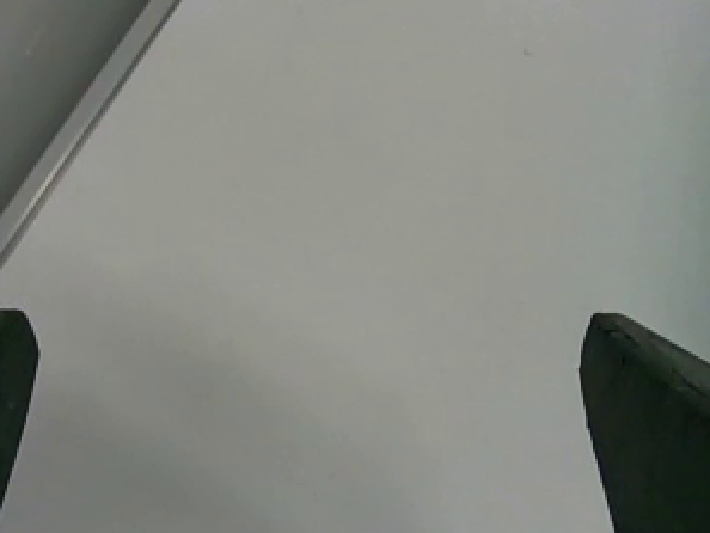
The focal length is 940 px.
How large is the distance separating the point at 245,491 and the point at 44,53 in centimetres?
25.7

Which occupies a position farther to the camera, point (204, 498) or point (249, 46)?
point (249, 46)

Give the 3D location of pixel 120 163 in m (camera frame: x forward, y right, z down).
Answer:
(0.332, -0.084, -0.037)

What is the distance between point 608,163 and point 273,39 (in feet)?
0.42

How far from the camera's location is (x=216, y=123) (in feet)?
1.09

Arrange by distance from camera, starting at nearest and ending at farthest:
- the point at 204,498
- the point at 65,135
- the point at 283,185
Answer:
1. the point at 204,498
2. the point at 283,185
3. the point at 65,135

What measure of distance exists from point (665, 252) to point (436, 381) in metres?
0.08

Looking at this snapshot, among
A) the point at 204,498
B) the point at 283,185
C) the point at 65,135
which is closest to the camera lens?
the point at 204,498

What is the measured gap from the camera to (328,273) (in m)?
0.31

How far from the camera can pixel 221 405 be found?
0.997ft

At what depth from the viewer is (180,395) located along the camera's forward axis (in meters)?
0.31

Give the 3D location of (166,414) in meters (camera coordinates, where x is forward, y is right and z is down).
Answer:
(0.305, -0.062, 0.048)

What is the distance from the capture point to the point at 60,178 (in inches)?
13.13

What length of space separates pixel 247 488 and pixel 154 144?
12.5cm

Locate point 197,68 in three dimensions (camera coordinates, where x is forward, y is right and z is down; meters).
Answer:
(0.339, -0.058, -0.073)

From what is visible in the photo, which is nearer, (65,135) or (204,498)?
(204,498)

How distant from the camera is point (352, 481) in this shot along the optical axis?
0.960 feet

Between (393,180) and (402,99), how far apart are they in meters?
0.03

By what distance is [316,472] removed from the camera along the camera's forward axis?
0.967 ft

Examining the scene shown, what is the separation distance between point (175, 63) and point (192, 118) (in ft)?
0.08

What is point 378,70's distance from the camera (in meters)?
0.33

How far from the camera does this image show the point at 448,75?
0.33 meters

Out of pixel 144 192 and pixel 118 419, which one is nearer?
pixel 118 419
